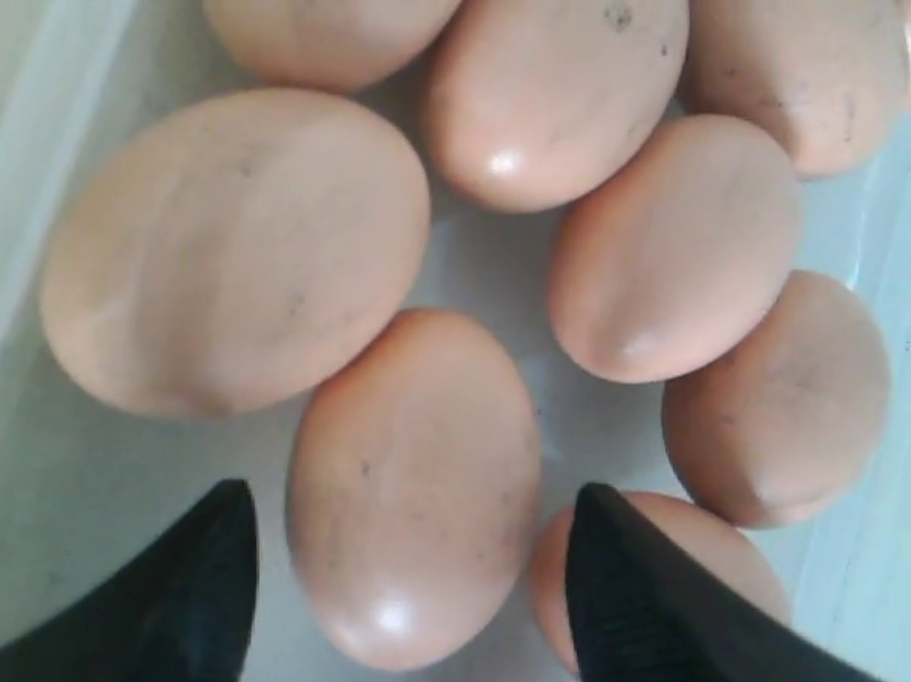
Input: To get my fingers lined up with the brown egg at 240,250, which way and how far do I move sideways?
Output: Left 2.2 cm.
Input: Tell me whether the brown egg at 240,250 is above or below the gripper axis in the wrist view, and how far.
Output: Up 4.9 cm.
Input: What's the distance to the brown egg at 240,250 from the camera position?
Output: About 9.2 cm.
